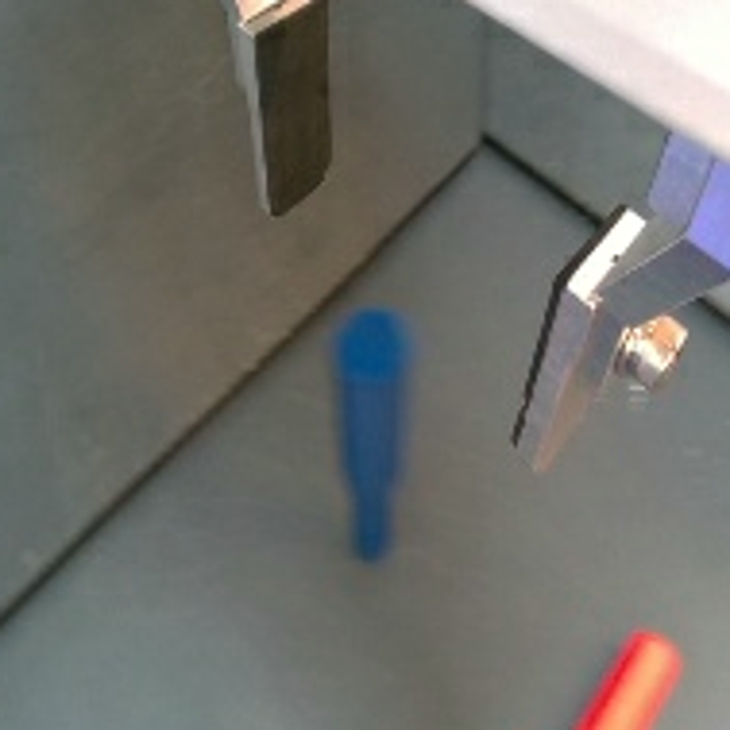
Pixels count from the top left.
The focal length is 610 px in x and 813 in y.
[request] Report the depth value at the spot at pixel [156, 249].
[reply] About 0.265 meters.
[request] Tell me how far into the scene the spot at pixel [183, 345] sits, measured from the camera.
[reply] About 0.272 meters.
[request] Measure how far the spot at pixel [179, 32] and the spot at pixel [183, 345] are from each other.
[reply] About 0.103 meters.
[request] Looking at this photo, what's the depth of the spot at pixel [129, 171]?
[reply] About 0.259 meters.
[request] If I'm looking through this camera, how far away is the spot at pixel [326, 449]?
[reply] About 0.277 meters.
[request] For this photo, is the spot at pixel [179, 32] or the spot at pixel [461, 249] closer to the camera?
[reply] The spot at pixel [179, 32].
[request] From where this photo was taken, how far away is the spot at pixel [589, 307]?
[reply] About 0.108 meters.
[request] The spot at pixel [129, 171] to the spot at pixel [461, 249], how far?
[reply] About 0.172 meters.
